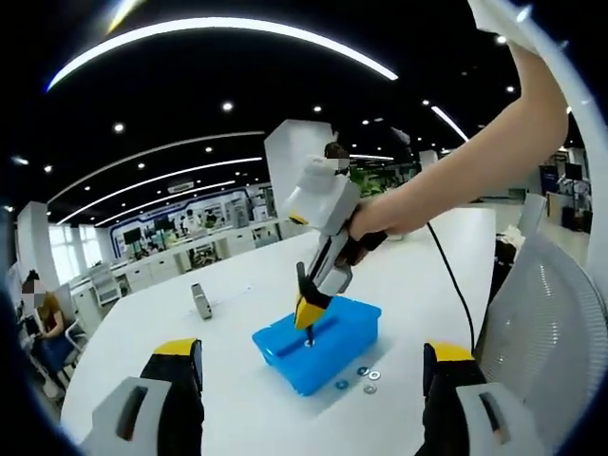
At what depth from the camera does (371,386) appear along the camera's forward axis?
0.649 feet

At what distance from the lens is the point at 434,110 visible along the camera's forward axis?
8.391ft

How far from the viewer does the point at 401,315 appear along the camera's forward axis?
0.324 metres

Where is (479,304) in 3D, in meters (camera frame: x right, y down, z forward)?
(0.310, 0.109, 0.271)

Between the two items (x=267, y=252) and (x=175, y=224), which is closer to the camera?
(x=267, y=252)

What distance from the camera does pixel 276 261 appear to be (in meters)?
0.821

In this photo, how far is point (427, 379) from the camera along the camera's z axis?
0.068 m

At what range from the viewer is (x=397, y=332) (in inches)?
11.16

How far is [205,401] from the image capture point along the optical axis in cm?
18.9

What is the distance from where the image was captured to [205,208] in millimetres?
4609

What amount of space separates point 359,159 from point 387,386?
4.734 metres

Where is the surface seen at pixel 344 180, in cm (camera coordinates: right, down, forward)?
(3.1, -6.8, 19.6)

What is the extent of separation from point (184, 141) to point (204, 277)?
3173 millimetres

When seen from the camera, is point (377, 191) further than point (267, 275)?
Yes

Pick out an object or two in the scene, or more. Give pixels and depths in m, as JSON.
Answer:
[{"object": "tweezers", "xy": [309, 333], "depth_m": 0.246}, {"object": "worktop", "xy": [237, 285], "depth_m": 0.636}]

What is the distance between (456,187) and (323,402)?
0.278 m

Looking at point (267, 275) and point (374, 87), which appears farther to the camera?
point (374, 87)

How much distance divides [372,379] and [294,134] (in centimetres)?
324.9
